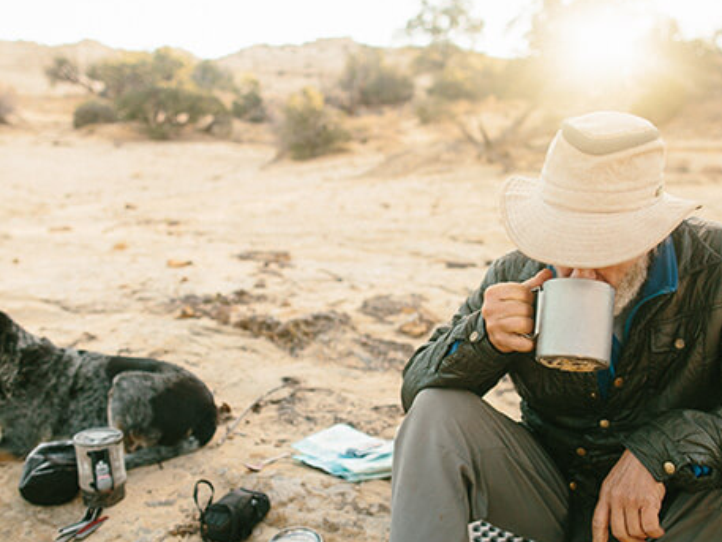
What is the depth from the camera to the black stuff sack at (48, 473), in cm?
253.5
